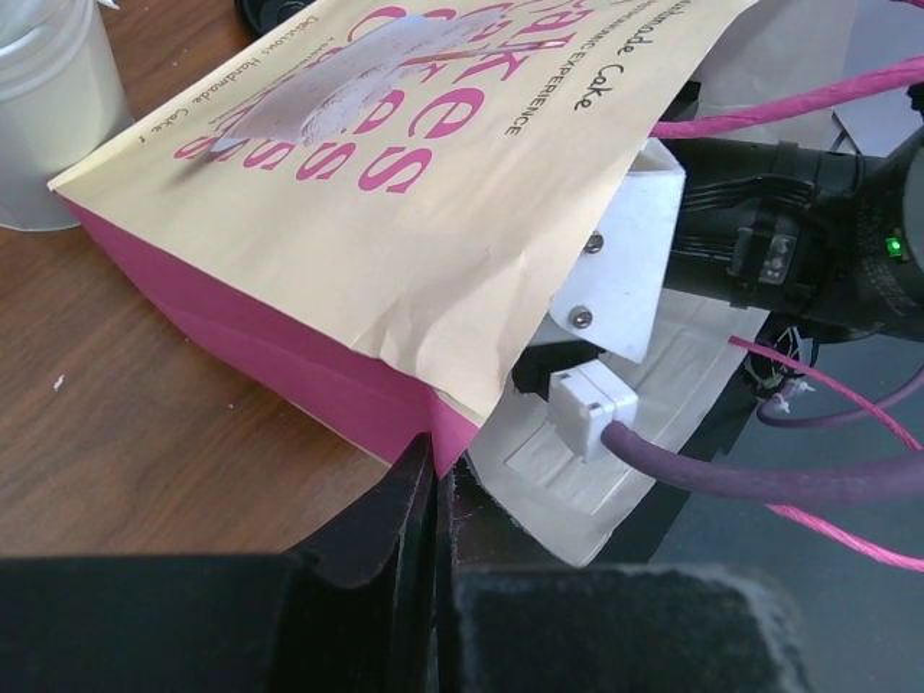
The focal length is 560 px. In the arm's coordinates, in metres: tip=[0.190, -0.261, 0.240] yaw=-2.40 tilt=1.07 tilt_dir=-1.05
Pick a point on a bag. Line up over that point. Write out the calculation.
Bag: at (364, 230)
Where the gripper would land: (317, 450)
Offset right in the image ≈ -0.024 m (measured in the arm's xy plane; from this camera angle, the point appears right of the landing spot)
Offset up in the image ≈ 0.053 m
Image right, in the arm's axes = (cos(yaw), sin(yaw)) = (cos(-2.40), sin(-2.40)) = (-0.737, -0.675)
Image up, in the arm's axes = (-sin(yaw), cos(yaw)) = (0.675, -0.737)
Move = offset right × image right + offset up × image up = -0.024 × (-0.737, -0.675) + 0.053 × (0.675, -0.737) = (0.053, -0.023) m
Target = tip + move = (0.190, -0.261) + (0.053, -0.023) = (0.243, -0.284) m
Length of the move = √(0.053² + (-0.023)²) = 0.058 m
Lined up already (within 0.02 m)? 0.058 ≥ 0.02, so no
